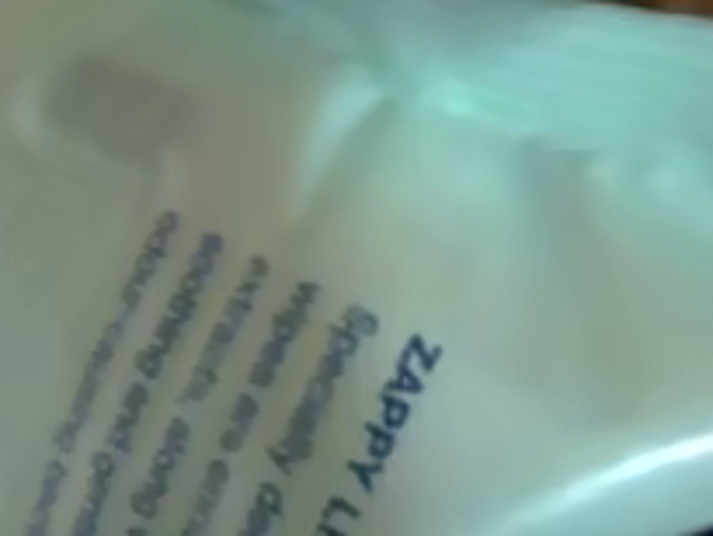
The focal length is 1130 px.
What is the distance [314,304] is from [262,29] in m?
0.017

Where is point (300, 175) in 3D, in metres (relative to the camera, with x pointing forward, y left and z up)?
(0.065, 0.003, 0.005)

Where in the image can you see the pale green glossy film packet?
[269,294]

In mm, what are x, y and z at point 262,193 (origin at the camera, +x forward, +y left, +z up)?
(65, 5, 4)

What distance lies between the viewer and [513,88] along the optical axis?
0.067m

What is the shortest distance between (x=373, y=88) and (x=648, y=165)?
17 mm

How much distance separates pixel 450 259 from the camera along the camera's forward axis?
0.211 feet

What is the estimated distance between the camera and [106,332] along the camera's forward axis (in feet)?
0.217

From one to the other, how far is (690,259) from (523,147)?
11mm

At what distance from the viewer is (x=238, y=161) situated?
0.066 m

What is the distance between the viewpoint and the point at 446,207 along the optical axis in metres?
0.065

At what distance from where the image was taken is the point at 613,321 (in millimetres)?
63

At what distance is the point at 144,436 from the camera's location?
6.5 centimetres

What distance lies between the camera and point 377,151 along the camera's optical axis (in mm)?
66
